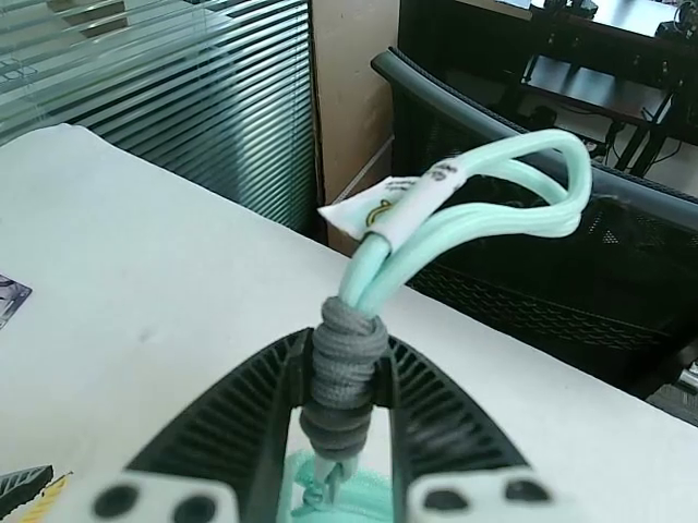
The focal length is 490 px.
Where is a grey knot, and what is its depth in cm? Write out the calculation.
Location: (350, 340)
Edges: (314, 374), (371, 387)
Size in the image = sqrt((371 - 314)**2 + (387 - 374)**2) = 58 px
Actual size ~ 1.5 cm
Depth = focal length * actual size / size in the image = 490 * 1.5 / 58 = 12.7 cm
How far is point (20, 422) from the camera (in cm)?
39.8
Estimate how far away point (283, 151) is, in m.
1.205
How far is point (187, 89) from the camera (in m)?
0.881
